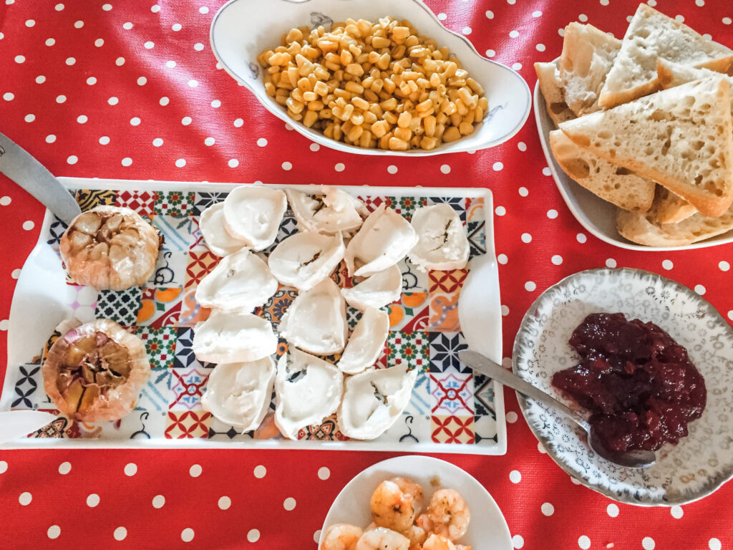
Q1. How wide is the white cheese slice at pixel (305, 392) from the gripper's point of view? [metres] Just the number.
A1. 0.043

Q2. What's the actual width across the cooked shrimp at pixel (448, 514)? [metres] Just the number.
A2. 0.030

Q3. What's the straight distance from the red berry jam at pixel (633, 382) over to the white cheese slice at pixel (305, 392)? [metres] Just the number.
A3. 0.206

Q4. Quick question, how long is the jam spoon? [metres] Just the number.
A4. 0.138

